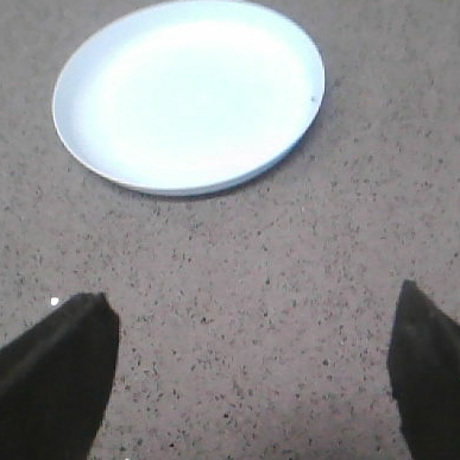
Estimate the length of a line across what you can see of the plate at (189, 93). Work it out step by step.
Real size ~ 18.2 cm
Edges: (52, 96), (322, 96)
Size in the image = 322 - 52 = 270 px
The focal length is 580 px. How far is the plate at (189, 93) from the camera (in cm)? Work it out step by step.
Depth = focal length * real size / size in the image = 580 * 18.2 / 270 = 39.1 cm
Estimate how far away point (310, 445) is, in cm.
27.3
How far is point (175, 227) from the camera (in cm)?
34.9
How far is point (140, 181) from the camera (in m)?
0.362
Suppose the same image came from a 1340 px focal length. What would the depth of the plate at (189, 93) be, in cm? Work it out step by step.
Depth = focal length * real size / size in the image = 1340 * 18.2 / 270 = 90.3 cm
